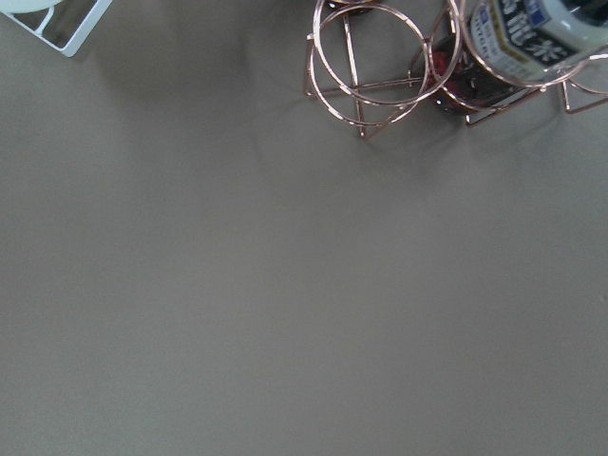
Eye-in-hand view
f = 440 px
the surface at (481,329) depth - 0.397m
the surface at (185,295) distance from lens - 0.376m
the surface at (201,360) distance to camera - 0.379m
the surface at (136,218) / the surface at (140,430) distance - 0.181m
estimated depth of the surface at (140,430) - 0.378m
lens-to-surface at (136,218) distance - 0.370m
